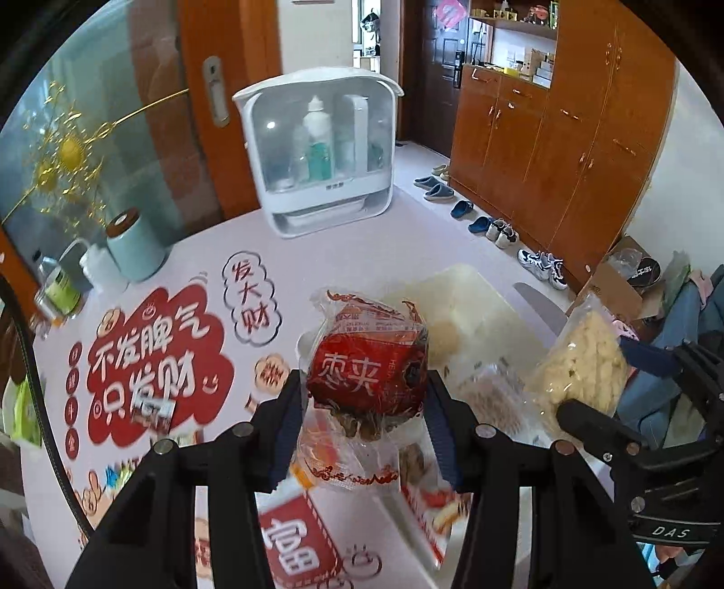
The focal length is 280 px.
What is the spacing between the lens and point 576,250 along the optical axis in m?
1.250

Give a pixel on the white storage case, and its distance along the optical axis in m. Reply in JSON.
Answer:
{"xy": [317, 154], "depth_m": 0.424}

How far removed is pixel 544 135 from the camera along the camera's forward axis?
109.2cm

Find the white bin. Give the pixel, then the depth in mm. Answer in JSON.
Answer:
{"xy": [457, 290], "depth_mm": 365}

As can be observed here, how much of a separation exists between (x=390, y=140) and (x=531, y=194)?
146.1 cm

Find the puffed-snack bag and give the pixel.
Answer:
(582, 358)

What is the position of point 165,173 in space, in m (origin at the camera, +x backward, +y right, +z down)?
(-0.448, -0.426, -0.293)

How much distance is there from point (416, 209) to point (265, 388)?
0.462 meters

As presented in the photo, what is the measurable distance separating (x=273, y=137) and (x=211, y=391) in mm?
385

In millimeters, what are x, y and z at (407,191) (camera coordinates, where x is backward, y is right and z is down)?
(-1989, 365, -887)

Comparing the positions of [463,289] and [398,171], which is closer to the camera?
[463,289]

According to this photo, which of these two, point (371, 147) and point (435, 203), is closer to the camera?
point (371, 147)

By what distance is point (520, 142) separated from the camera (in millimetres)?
1271

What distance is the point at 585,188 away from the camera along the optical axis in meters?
1.028

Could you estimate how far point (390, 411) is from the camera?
0.294ft

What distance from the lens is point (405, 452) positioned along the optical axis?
25.5 centimetres

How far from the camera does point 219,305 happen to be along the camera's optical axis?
416 millimetres

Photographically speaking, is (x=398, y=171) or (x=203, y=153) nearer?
(x=203, y=153)

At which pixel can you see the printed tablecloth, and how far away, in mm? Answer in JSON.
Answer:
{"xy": [159, 363], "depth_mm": 347}

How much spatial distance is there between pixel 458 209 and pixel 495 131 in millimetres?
637

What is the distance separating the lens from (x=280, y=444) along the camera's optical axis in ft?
0.242

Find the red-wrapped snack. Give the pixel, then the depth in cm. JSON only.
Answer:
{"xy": [369, 367], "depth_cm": 9.2}
